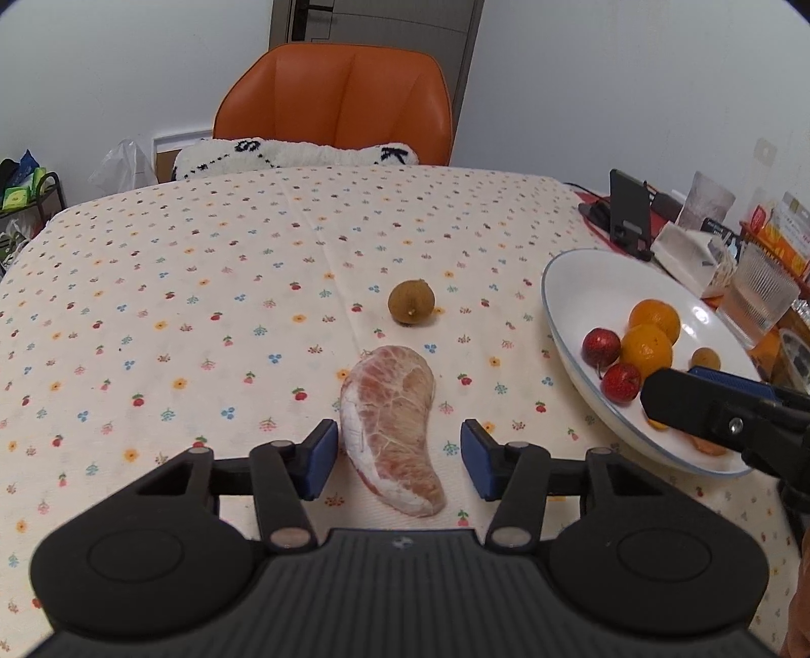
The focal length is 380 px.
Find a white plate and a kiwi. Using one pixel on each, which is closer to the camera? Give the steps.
White plate: pixel (592, 289), depth ≈ 26.3 cm
Kiwi: pixel (411, 302), depth ≈ 22.0 cm
Depths: 22.0 < 26.3
Closer: kiwi
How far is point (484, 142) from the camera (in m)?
1.440
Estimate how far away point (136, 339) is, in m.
0.189
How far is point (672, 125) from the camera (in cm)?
66.0
